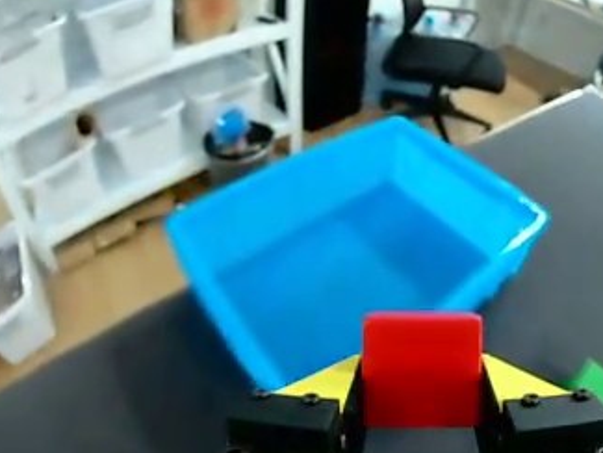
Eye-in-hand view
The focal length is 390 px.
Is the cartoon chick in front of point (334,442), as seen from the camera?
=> I can't see the cartoon chick here.
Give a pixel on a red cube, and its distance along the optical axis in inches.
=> (423,368), 3.8 inches
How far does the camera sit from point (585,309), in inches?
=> 10.3 inches.
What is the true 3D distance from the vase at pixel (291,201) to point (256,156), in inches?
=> I can't answer that: there isn't a vase in the photo.
